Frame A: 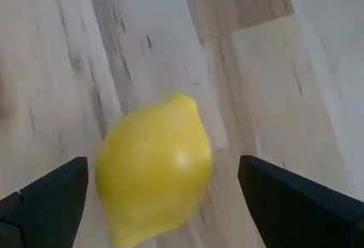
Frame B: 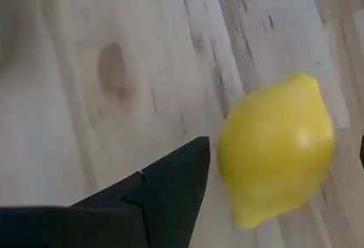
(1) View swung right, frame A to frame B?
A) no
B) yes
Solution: A
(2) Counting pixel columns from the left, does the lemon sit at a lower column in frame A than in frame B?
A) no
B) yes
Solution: B
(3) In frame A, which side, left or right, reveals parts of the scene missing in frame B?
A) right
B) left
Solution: A
